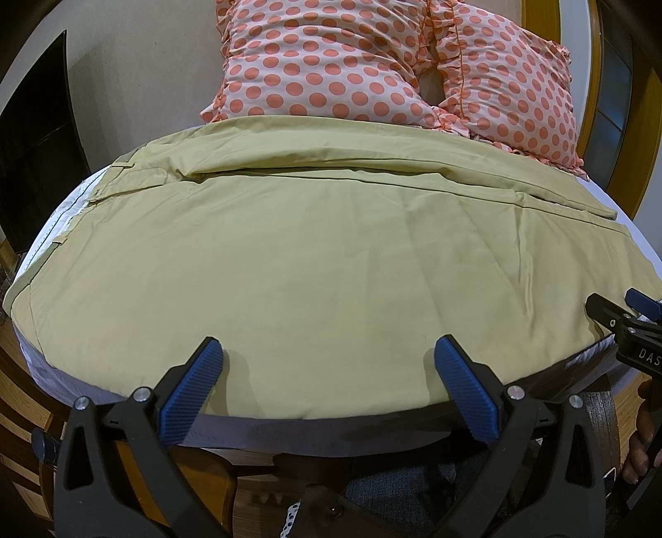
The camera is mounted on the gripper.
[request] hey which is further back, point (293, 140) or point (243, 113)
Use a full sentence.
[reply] Seen from the camera, of point (293, 140) and point (243, 113) the further one is point (243, 113).
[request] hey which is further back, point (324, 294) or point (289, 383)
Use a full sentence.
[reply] Seen from the camera, of point (324, 294) and point (289, 383) the further one is point (324, 294).
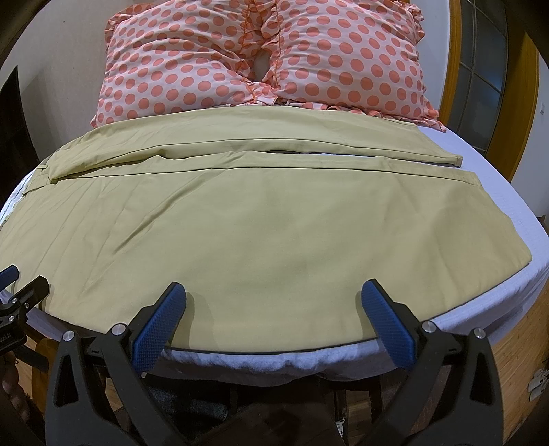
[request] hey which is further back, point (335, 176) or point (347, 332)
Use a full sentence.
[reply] Seen from the camera, of point (335, 176) and point (347, 332) the further one is point (335, 176).
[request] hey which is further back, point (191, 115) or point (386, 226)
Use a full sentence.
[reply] Seen from the camera, of point (191, 115) and point (386, 226) the further one is point (191, 115).
